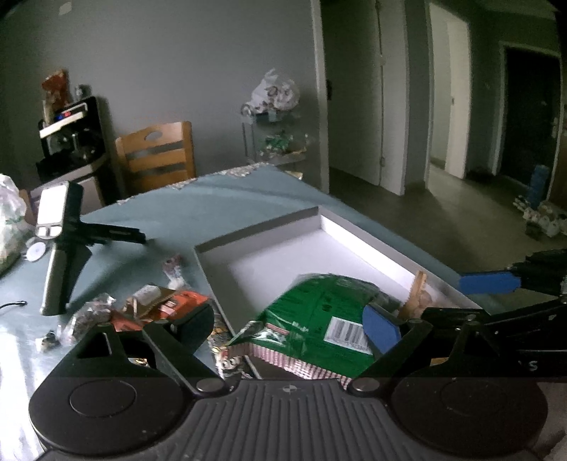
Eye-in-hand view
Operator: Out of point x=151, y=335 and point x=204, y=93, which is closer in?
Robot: Point x=151, y=335
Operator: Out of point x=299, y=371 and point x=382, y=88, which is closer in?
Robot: Point x=299, y=371
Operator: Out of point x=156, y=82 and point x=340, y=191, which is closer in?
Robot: Point x=156, y=82
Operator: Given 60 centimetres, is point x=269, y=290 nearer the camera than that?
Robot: Yes
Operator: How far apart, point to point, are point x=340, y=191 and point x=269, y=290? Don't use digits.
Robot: Two hundred twenty-five centimetres
